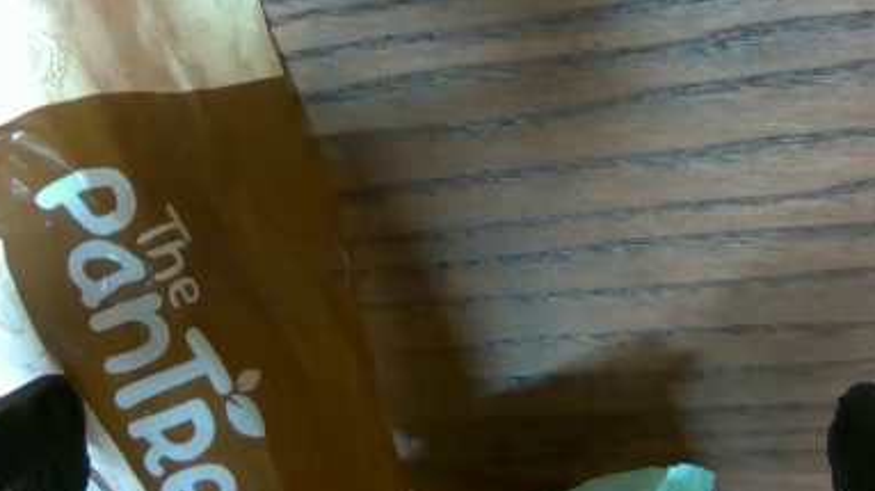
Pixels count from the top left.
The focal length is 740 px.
- How far apart are the jaw tips and the packet @ (44, 197)?
(A) 12 cm
(B) 6 cm
- (B) 6 cm
